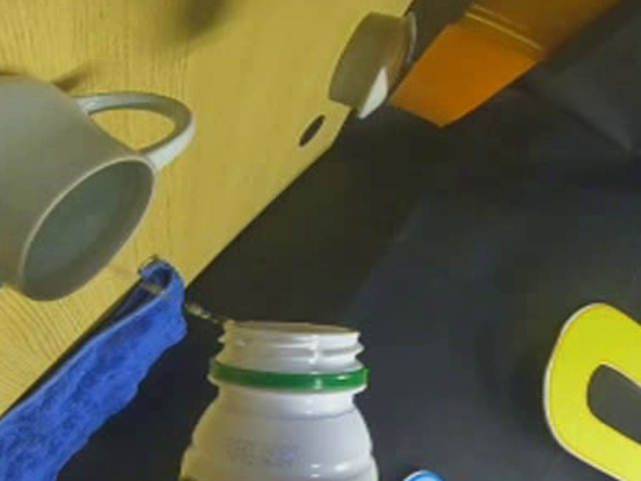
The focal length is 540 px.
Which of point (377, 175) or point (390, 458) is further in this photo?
point (377, 175)

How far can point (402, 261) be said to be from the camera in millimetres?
758

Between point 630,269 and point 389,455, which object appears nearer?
point 389,455

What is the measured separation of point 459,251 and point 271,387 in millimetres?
731

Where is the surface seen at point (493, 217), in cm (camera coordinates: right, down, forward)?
(28.5, -5.3, 86.2)

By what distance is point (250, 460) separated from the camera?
0.11 meters

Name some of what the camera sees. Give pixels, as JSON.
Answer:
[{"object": "small round pale teapot lid", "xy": [369, 57]}, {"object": "folded blue cloth", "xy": [62, 413]}]

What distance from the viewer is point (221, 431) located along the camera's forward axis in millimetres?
113

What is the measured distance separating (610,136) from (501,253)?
0.40 meters

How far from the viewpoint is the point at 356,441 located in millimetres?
119

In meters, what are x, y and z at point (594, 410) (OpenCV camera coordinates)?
(0.355, 0.218, 0.586)

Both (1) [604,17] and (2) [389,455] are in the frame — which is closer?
(2) [389,455]

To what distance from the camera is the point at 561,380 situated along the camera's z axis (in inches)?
24.11

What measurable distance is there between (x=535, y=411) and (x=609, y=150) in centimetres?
61.8

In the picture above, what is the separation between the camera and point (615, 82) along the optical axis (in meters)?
0.96

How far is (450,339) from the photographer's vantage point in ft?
2.12

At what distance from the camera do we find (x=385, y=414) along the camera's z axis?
21.74 inches

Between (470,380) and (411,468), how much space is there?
0.15 meters
